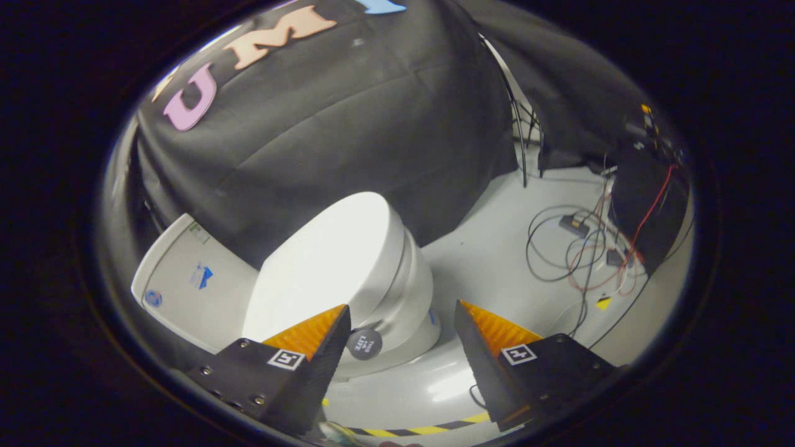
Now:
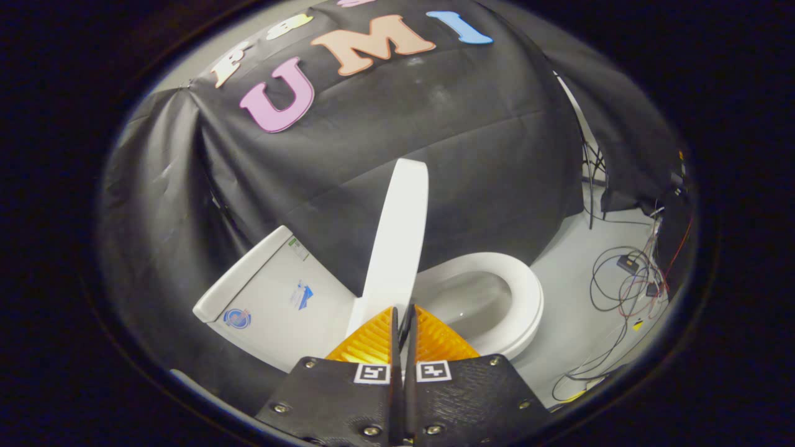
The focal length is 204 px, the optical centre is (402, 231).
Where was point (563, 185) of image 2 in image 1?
[481, 142]
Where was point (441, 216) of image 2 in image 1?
[334, 185]
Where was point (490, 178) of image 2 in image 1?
[382, 138]
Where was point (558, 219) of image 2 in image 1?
[480, 178]
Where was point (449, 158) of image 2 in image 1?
[337, 124]
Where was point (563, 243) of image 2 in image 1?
[490, 205]
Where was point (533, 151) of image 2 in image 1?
[435, 106]
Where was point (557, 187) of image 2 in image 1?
[473, 143]
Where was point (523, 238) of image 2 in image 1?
[436, 201]
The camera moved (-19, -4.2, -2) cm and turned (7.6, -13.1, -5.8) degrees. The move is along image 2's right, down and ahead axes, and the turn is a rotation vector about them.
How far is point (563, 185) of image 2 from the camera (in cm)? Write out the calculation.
Match in image 1: (481, 142)
Lens distortion: too large to triangulate
Depth ≈ 62.8 cm
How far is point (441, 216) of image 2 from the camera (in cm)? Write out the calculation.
Match in image 1: (334, 185)
Lens distortion: too large to triangulate
Depth ≈ 68.2 cm
